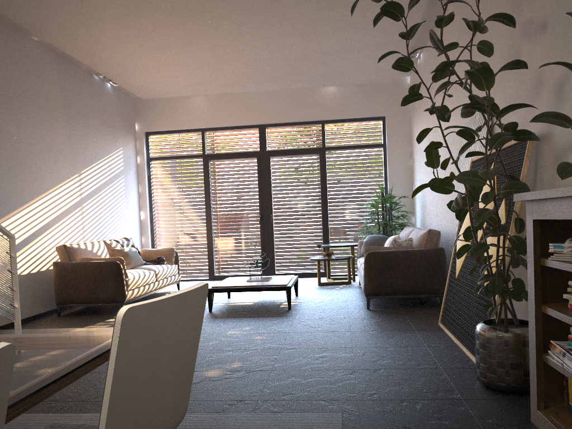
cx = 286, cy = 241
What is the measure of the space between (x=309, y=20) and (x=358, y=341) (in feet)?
12.4

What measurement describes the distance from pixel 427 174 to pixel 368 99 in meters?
2.23

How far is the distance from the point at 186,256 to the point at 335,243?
2920mm

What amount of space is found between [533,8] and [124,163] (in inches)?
282

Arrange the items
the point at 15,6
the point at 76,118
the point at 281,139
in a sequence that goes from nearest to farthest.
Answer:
the point at 15,6 → the point at 76,118 → the point at 281,139

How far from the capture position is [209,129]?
369 inches

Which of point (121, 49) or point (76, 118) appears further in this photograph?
point (76, 118)

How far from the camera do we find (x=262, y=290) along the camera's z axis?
6038 millimetres

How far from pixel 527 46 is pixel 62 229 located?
5.93 metres

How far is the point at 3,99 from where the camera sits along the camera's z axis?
5681 mm

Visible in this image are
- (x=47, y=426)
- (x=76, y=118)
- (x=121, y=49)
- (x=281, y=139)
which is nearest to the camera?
(x=47, y=426)

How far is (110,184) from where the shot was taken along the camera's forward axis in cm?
830

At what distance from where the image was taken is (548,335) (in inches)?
98.1

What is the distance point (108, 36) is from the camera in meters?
6.01

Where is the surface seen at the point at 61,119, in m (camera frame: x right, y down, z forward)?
(-3.12, -1.69, 6.87)

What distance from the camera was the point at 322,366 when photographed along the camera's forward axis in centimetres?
366

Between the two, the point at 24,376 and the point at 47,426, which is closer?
the point at 24,376

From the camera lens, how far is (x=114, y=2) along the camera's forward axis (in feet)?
16.8

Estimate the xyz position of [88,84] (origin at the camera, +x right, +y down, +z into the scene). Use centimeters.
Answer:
(-307, -245, 768)

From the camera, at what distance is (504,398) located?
287cm

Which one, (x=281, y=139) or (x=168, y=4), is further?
(x=281, y=139)

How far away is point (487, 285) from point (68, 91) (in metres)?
6.42

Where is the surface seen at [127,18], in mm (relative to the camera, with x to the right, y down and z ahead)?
(-1774, -2495, 5520)
